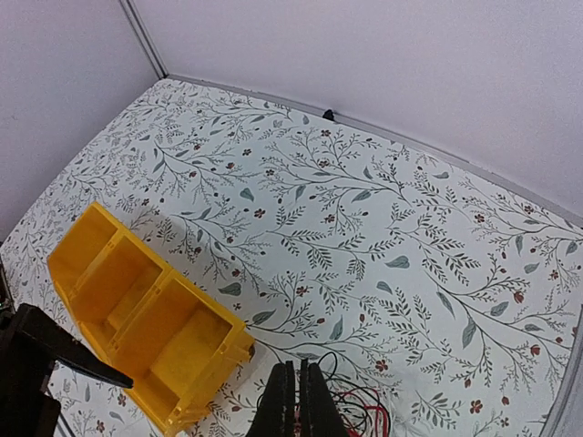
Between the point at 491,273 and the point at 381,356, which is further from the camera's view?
the point at 491,273

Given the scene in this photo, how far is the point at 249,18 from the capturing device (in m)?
0.509

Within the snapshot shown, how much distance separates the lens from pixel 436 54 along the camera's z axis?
14.10 inches

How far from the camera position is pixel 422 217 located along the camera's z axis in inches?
16.30

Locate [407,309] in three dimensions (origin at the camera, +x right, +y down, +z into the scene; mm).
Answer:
(140, 113, 349)

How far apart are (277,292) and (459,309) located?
234mm

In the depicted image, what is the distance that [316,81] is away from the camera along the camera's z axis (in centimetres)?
55.0

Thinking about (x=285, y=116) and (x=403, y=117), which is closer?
(x=403, y=117)

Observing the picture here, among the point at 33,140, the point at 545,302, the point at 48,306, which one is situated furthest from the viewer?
the point at 33,140

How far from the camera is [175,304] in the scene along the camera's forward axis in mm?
363

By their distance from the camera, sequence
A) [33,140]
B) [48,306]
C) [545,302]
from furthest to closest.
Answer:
[33,140] → [48,306] → [545,302]

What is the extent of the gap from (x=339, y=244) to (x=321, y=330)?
11.9cm

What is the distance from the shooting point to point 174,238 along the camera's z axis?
478 mm

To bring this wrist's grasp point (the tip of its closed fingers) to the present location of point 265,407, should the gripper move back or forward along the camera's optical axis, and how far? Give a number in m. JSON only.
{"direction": "back", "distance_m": 0.026}

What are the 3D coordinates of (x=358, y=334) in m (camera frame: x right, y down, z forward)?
(0.078, 0.141, 0.345)

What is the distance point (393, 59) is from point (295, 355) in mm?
434

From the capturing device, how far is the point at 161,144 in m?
0.628

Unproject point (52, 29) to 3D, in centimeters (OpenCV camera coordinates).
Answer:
(-62.3, -48.4, 53.4)

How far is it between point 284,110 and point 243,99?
0.119m

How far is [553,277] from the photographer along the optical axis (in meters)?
0.317

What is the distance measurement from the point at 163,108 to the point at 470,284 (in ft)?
2.504

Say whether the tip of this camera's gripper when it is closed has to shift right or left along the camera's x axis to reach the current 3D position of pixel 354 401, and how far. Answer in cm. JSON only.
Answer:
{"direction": "right", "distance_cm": 6.8}

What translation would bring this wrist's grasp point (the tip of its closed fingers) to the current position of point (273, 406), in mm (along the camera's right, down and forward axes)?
(-6, -5, -26)

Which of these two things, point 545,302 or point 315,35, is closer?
point 545,302

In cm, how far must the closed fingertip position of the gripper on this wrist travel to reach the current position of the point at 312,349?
27.4

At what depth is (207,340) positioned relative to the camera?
1.219 feet

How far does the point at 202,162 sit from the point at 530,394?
24.93 inches
